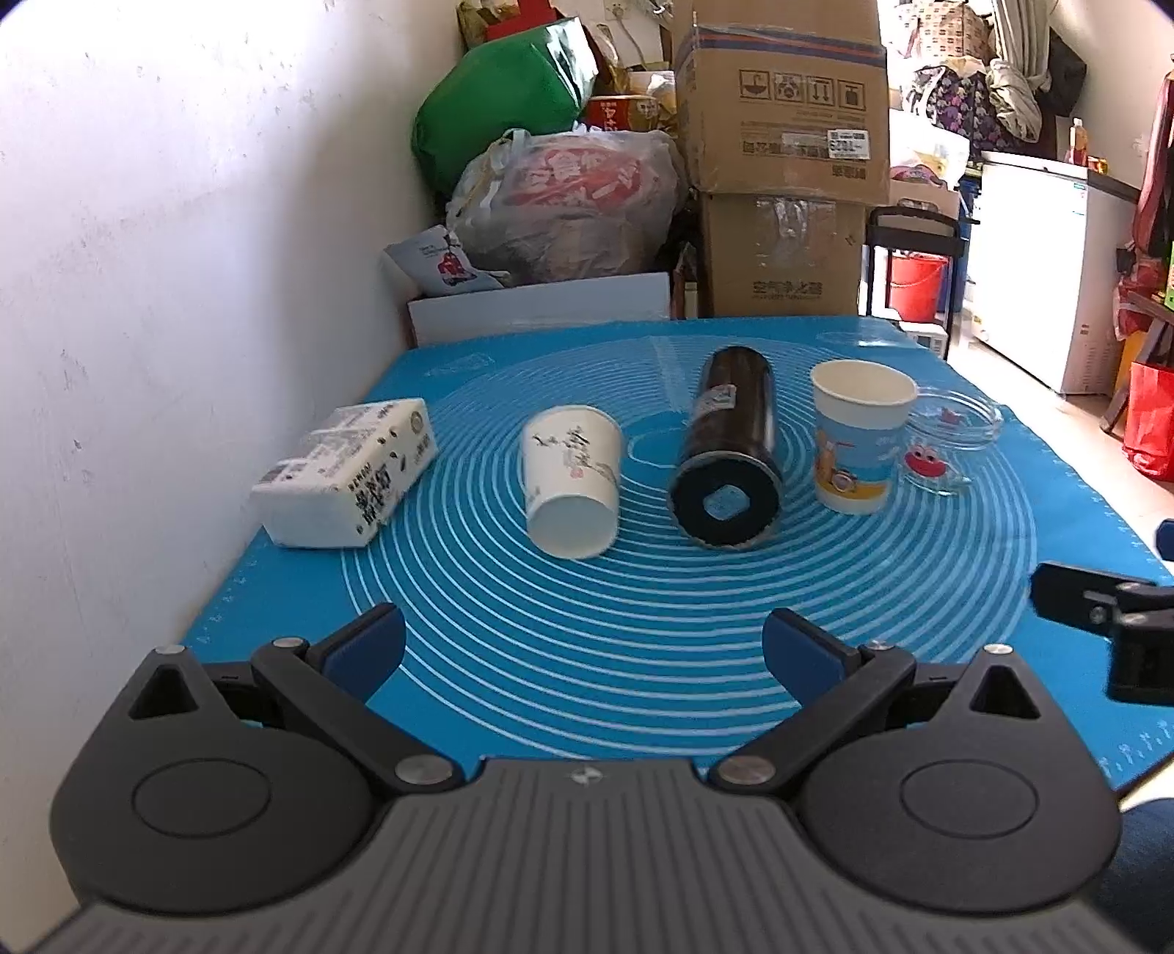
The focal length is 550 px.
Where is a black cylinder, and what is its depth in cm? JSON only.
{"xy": [727, 481], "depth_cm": 29.2}
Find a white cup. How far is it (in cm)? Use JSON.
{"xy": [572, 445], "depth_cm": 32.1}
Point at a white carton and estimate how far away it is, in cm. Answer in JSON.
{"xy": [344, 481], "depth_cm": 31.9}
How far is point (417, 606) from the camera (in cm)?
29.8
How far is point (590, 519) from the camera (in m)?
0.304
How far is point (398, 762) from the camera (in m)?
0.061
